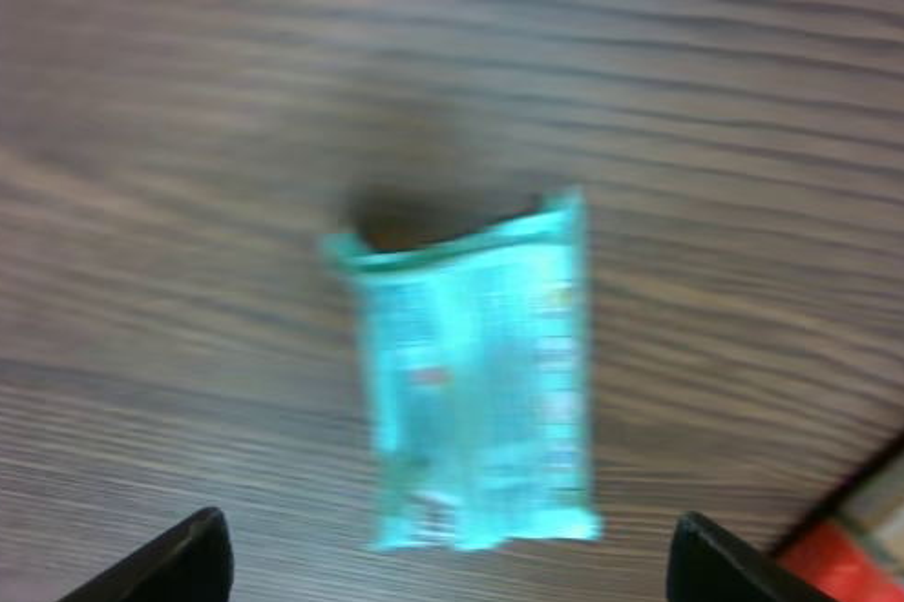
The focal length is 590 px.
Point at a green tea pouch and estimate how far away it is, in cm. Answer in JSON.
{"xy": [473, 300], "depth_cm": 19.0}
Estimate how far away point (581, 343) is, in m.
0.22
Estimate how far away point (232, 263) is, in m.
0.20
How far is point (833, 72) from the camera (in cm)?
19.6
